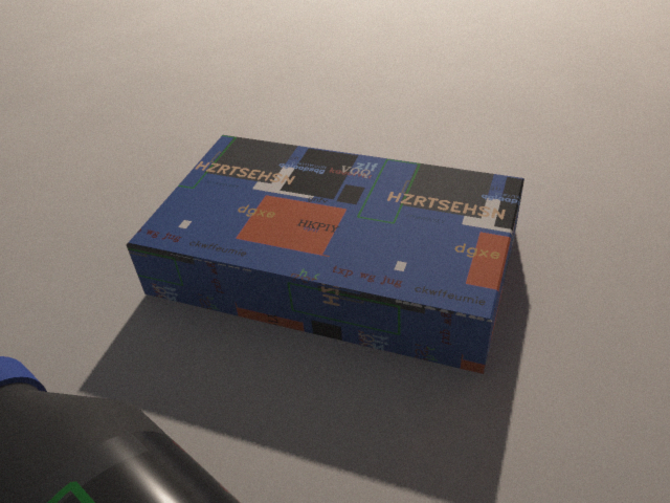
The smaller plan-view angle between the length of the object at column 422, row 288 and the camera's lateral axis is 20 degrees.
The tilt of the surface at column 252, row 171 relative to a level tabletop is 0 degrees.
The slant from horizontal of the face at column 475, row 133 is 0 degrees.
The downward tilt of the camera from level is 42 degrees.
